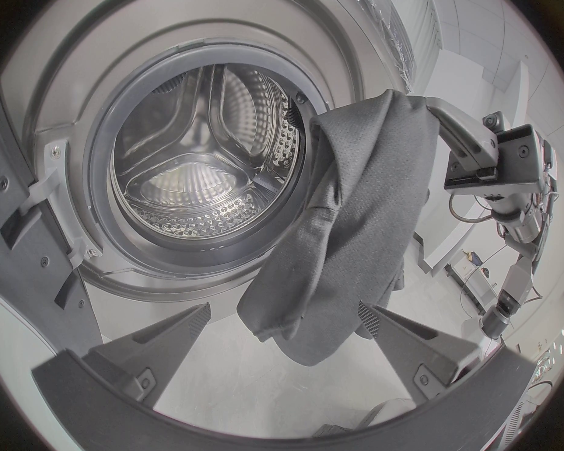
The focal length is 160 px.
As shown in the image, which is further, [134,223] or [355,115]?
[134,223]

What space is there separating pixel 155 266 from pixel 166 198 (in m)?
0.302

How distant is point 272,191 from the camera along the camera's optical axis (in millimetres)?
455

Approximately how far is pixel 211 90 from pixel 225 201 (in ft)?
1.149

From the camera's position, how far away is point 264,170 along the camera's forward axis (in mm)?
541

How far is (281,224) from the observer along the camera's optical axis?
1.097 feet

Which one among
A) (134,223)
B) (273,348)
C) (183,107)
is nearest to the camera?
(134,223)

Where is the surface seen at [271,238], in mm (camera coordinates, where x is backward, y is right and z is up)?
(-323, -21, -26)

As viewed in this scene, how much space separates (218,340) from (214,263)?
1.106ft

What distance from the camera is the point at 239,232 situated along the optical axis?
0.345m

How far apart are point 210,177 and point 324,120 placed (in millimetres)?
449

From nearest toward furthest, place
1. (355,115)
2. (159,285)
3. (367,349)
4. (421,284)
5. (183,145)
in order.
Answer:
(355,115) < (159,285) < (183,145) < (367,349) < (421,284)

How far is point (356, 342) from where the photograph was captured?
21.85 inches

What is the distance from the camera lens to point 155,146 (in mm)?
297

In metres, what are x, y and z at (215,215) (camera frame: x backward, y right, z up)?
(-0.514, -0.228, 0.036)

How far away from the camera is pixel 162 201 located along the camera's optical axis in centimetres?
39.1

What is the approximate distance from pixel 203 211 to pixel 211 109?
31.8 centimetres

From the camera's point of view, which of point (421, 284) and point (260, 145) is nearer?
point (260, 145)

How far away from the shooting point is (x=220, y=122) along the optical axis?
351mm

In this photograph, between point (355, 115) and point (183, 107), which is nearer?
point (355, 115)

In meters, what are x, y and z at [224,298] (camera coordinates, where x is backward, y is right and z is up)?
(-0.354, -0.141, -0.179)

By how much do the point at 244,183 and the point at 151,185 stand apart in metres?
0.306

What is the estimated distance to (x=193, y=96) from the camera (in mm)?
274
